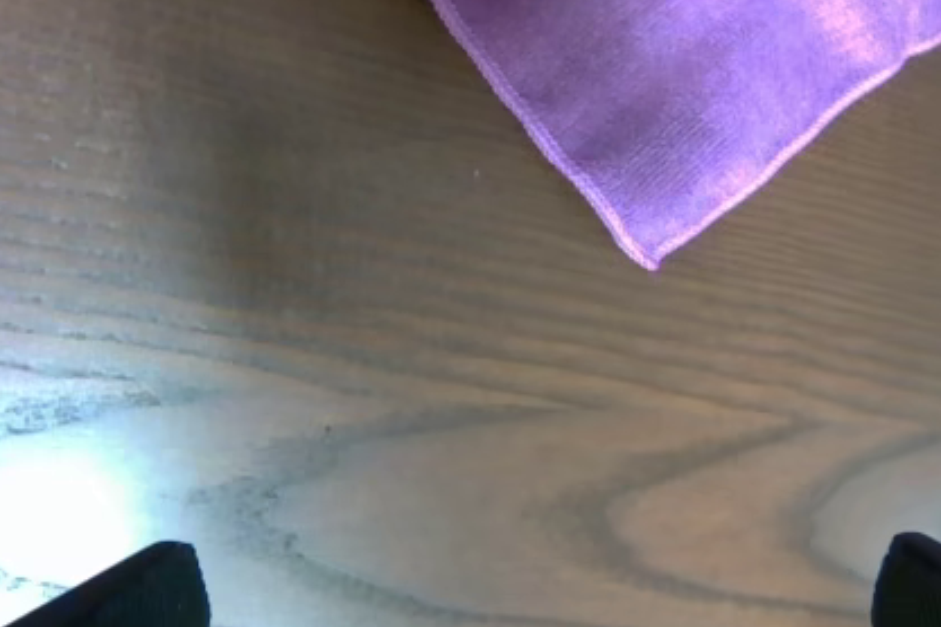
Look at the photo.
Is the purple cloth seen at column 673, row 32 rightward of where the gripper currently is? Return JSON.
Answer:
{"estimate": true}
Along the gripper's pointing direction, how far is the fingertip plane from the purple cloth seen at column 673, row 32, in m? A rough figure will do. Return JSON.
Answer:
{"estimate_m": 0.19}
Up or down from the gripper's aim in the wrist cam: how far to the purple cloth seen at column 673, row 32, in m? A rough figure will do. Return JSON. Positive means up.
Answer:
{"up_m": 0.05}
